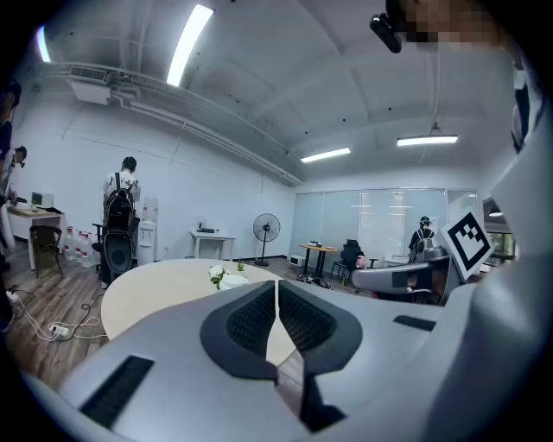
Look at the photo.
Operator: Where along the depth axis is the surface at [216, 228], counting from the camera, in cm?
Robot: Somewhere near 290.1 centimeters.
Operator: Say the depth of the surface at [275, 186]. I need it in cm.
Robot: Somewhere near 427.0 centimeters.
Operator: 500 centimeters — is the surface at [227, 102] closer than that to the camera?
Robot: Yes.
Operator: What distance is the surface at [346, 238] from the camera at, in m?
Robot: The surface at [346, 238] sits about 3.264 meters away.
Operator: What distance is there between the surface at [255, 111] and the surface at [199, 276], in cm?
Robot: Approximately 364.8 centimeters.
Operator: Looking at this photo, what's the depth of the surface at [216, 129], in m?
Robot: That's 2.456 meters.
